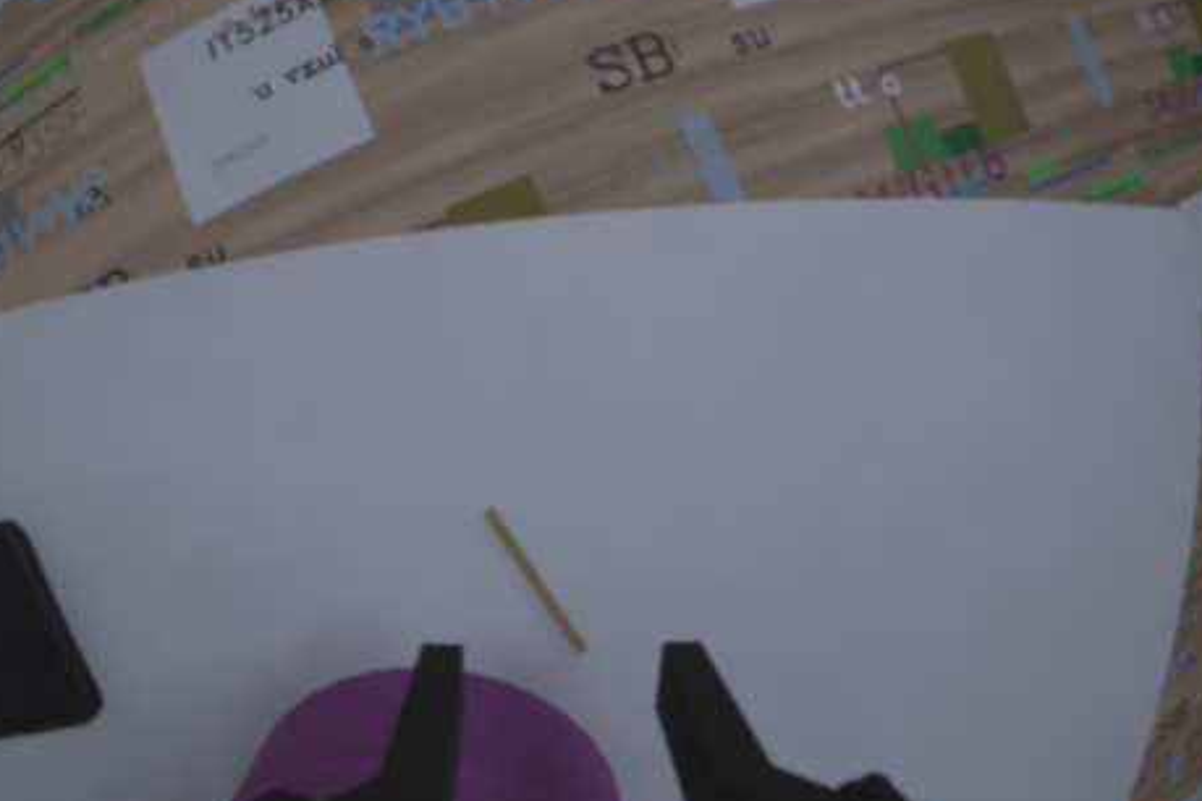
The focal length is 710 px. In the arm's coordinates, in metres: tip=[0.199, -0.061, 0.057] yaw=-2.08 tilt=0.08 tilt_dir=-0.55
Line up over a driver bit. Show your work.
Driver bit: at (535, 579)
Spot straight below the gripper: (546, 575)
Error right in the image: about -0.003 m
Error up in the image: about -0.001 m
Image right, in the arm's axes = (cos(yaw), sin(yaw)) = (cos(-2.08), sin(-2.08)) = (-0.487, -0.873)
Image up, in the arm's axes = (-sin(yaw), cos(yaw)) = (0.873, -0.487)
Move = error right * image right + error up * image up = -0.003 * (-0.487, -0.873) + (-0.001) * (0.873, -0.487) = (0.001, 0.003) m
Target = tip + move = (0.199, -0.061) + (0.001, 0.003) = (0.200, -0.058) m
Distance to move = sqrt(0.001^2 + 0.003^2) = 0.003 m
Lined up to begin with (within 0.02 m)? 0.003 < 0.02, so yes
